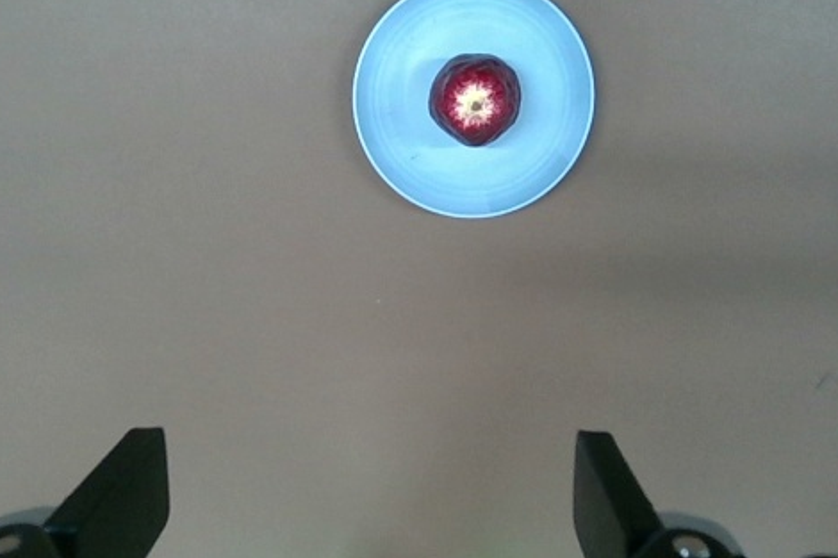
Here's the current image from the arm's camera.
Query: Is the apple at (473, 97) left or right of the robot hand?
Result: right
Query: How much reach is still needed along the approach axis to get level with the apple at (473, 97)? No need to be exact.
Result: 36 cm
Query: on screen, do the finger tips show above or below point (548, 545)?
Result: above
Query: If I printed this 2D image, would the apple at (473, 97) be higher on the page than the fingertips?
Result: yes
